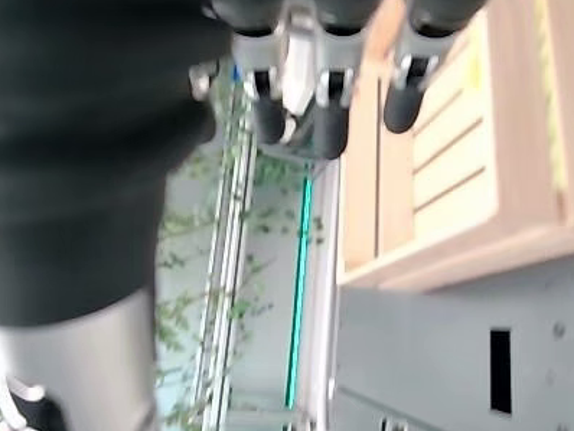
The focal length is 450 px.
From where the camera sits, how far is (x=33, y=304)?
3.05 inches

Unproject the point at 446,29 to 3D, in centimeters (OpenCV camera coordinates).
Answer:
(3.9, -4.5, 11.7)

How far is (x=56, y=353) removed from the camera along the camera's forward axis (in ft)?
0.28

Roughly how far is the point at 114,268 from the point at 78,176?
0.071ft

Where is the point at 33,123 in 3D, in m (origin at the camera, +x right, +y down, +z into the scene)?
(-0.032, -0.012, 0.058)

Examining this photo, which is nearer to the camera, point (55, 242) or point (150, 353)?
point (55, 242)

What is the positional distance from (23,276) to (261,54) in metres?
0.11

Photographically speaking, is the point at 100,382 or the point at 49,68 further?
the point at 100,382

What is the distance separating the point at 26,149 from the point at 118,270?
0.092 feet

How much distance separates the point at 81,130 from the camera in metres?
0.06

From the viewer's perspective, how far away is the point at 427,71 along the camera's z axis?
151 millimetres

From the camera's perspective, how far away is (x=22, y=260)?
7.0 cm

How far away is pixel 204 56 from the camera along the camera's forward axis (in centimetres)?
6.7

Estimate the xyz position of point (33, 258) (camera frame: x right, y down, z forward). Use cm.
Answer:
(-4.0, 0.7, 7.1)

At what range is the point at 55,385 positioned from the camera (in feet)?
0.31

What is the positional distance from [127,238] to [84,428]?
0.06 metres

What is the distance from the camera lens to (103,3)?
0.05 meters

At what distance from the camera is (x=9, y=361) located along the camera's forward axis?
0.09 meters
